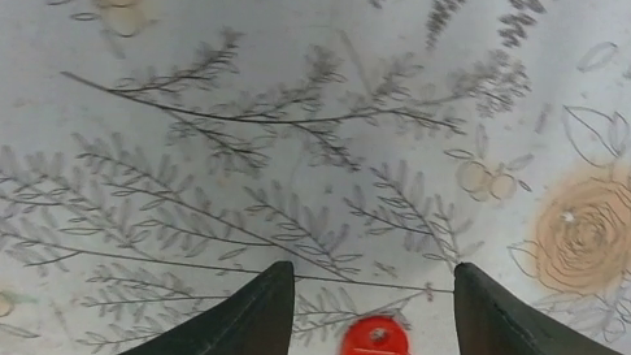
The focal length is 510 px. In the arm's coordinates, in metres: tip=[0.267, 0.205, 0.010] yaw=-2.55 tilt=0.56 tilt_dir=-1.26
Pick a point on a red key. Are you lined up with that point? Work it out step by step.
Red key: at (375, 343)
Going straight down, the gripper lands at: (369, 265)
Error right in the picture ≈ 0.002 m
Error up in the picture ≈ -0.028 m
Picture right, in the arm's axes = (cos(yaw), sin(yaw)) = (cos(-2.55), sin(-2.55)) = (-0.830, -0.558)
Picture up, in the arm's axes = (-sin(yaw), cos(yaw)) = (0.558, -0.830)
Move = error right · picture right + error up · picture up = 0.002 · (-0.830, -0.558) + (-0.028) · (0.558, -0.830) = (-0.017, 0.022) m
New position = tip + move = (0.267, 0.205) + (-0.017, 0.022) = (0.250, 0.227) m
Length of the move = √((-0.017)² + 0.022²) = 0.028 m
Lined up (within 0.02 m)? 0.028 ≥ 0.02, so no
